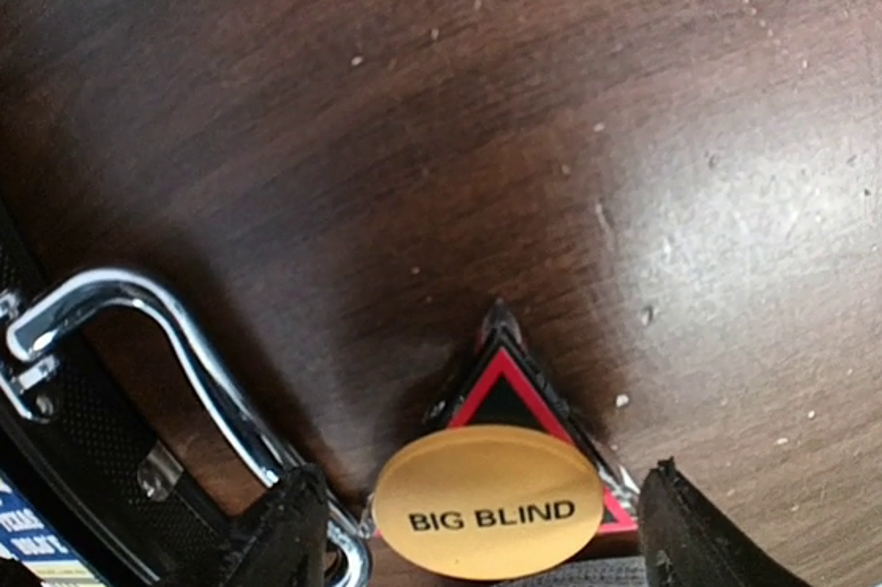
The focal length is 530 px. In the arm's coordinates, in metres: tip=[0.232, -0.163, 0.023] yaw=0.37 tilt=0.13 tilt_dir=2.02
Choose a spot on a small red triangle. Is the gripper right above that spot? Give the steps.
Small red triangle: pixel (502, 381)
Where the gripper would land: (482, 491)
Gap right in the picture ≈ 0.004 m
Gap up in the picture ≈ 0.024 m
Picture right, in the arm's axes = (cos(yaw), sin(yaw)) = (cos(0.37), sin(0.37)) = (0.932, 0.362)
Picture up, in the arm's axes = (-sin(yaw), cos(yaw)) = (-0.362, 0.932)
Move = gap right × picture right + gap up × picture up = 0.004 × (0.932, 0.362) + 0.024 × (-0.362, 0.932) = (-0.005, 0.024) m
Goal = tip + move = (0.232, -0.163) + (-0.005, 0.024) = (0.227, -0.139) m
Distance to move = √((-0.005)² + 0.024²) = 0.025 m
Lined up (within 0.02 m)? 0.025 ≥ 0.02, so no
